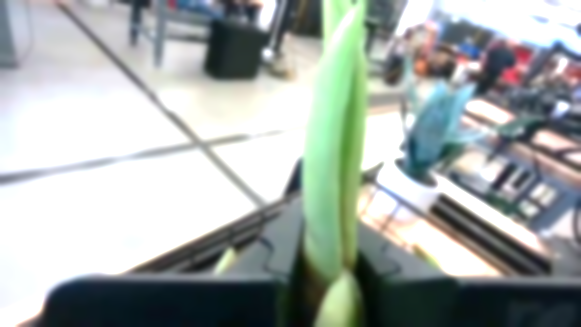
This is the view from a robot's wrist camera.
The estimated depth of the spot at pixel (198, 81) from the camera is 2.86 meters.
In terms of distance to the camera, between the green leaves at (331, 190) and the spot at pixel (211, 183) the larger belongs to the spot at pixel (211, 183).
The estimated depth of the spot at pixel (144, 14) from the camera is 3.32 meters.
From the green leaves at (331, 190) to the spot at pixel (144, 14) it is 4.05 meters.
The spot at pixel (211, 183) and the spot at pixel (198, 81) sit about 1.55 meters from each other.
